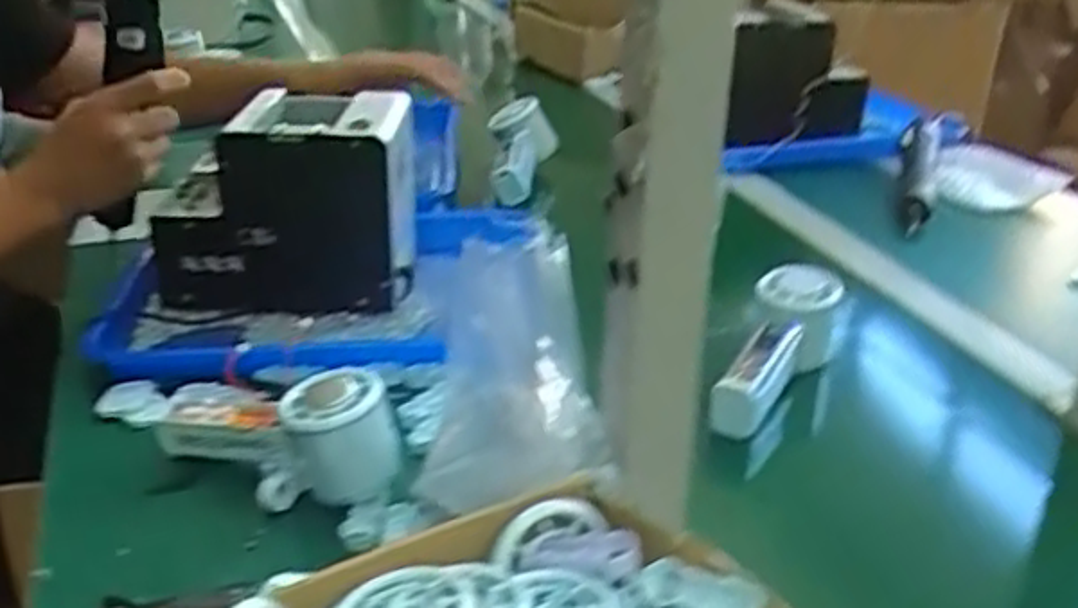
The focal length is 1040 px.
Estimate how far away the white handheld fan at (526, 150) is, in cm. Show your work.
Edge pixels: (519, 98), (524, 203)
Actual size ≈ 11.0 cm
Apparent size = sqrt((524 - 519)^2 + (203 - 98)^2) = 105 px
Depth = focal length * actual size / apparent size = 1040 * 11.0 / 105 = 109.0 cm
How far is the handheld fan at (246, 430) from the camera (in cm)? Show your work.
Edge pixels: (96, 414), (387, 397)
Actual size ≈ 18.4 cm
Apparent size = sqrt((387 - 96)^2 + (414 - 397)^2) = 291 px
Depth = focal length * actual size / apparent size = 1040 * 18.4 / 291 = 65.8 cm
